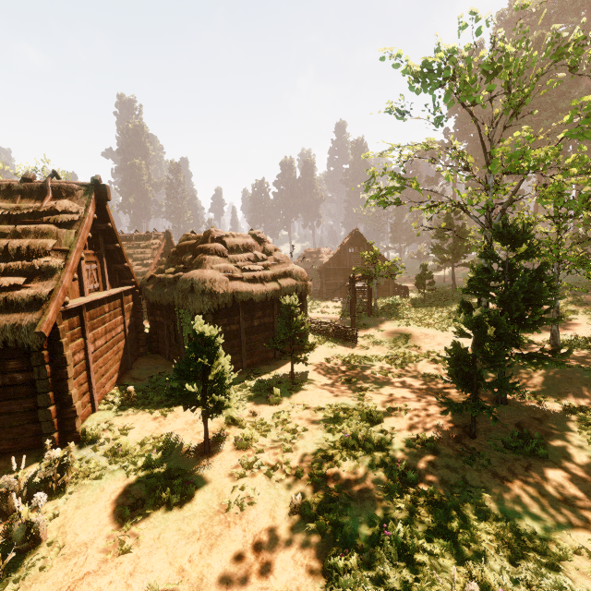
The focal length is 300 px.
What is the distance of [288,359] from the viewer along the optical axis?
15.1m

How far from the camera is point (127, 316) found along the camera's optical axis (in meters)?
14.1

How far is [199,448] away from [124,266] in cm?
939

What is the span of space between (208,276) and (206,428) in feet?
20.0

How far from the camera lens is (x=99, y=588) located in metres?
4.80

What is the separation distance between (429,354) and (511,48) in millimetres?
12303

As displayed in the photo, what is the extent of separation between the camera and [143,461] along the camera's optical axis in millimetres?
7766

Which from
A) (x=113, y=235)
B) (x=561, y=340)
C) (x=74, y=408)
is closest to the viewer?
(x=74, y=408)

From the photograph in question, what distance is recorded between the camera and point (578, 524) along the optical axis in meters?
5.56

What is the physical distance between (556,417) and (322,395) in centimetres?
733

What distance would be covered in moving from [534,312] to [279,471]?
9.47 metres

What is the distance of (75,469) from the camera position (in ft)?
23.9

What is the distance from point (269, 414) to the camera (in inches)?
392

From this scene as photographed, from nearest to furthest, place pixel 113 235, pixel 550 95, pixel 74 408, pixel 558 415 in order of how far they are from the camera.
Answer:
1. pixel 74 408
2. pixel 558 415
3. pixel 113 235
4. pixel 550 95

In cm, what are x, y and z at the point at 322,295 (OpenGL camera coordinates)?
(326, -6, -3538)

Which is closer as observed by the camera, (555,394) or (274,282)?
(555,394)

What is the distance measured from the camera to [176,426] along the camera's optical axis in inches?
367

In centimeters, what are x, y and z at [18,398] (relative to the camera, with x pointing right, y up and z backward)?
(-728, -271, -778)

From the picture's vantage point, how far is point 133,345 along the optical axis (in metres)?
14.7

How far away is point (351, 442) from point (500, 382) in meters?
4.27

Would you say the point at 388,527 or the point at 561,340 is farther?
the point at 561,340

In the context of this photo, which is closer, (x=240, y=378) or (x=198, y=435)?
(x=198, y=435)

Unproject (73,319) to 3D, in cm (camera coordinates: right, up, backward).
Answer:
(-678, -75, -902)
